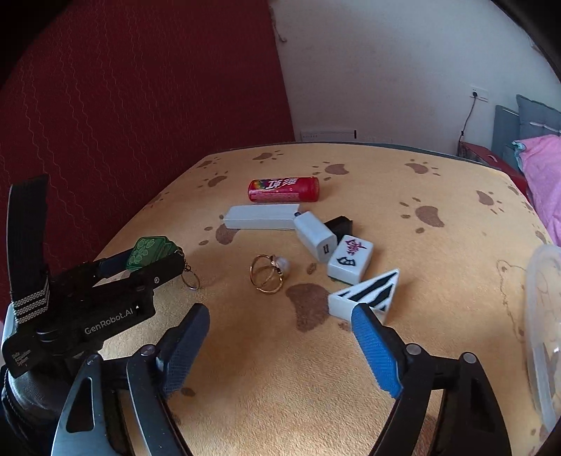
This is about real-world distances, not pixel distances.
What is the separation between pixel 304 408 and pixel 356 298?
0.271ft

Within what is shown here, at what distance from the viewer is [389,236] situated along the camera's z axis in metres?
0.206

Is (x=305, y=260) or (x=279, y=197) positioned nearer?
(x=305, y=260)

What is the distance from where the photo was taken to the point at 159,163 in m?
0.437

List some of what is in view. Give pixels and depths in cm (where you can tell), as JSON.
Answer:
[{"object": "pearl", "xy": [268, 274], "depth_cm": 20.3}, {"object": "green keychain", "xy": [149, 253], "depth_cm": 17.7}, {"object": "long white block", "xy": [261, 216], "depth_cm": 24.4}, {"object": "mahjong tile", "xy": [351, 260], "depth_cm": 17.1}, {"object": "white USB charger", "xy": [316, 236], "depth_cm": 18.4}, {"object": "clear plastic container", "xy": [542, 316]}]

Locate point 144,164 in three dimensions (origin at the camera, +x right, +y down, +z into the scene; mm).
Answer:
(-315, -191, 398)

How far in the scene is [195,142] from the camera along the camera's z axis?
54.6 centimetres

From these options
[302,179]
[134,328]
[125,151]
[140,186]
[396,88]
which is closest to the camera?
[134,328]

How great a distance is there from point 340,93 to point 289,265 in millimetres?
1453

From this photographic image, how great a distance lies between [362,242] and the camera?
0.182 m

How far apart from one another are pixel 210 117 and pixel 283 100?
2.753 ft

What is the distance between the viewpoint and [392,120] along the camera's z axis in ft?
3.734

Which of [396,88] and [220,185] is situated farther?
[396,88]

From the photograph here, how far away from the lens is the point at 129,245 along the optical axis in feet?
0.973

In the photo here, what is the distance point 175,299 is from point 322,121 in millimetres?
1527

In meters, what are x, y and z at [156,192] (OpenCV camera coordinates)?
(-0.298, -0.131, 0.441)

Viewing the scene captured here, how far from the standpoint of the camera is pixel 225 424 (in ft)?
0.359

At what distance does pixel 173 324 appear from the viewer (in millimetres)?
178
